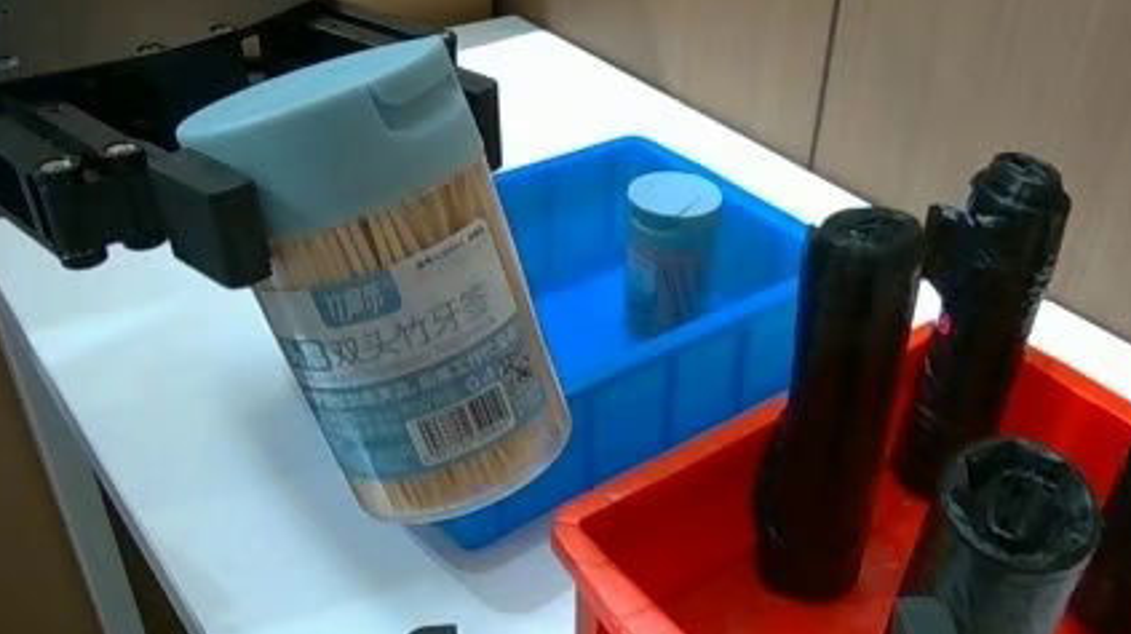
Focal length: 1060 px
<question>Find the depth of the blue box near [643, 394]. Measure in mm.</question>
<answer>The camera is 464 mm from the blue box near [643, 394].</answer>
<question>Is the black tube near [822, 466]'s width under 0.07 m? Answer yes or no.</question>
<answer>Yes.</answer>
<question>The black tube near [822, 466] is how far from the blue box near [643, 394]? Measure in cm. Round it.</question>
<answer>approx 10 cm</answer>
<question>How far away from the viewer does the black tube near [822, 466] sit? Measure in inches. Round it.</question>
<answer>Roughly 15 in.</answer>
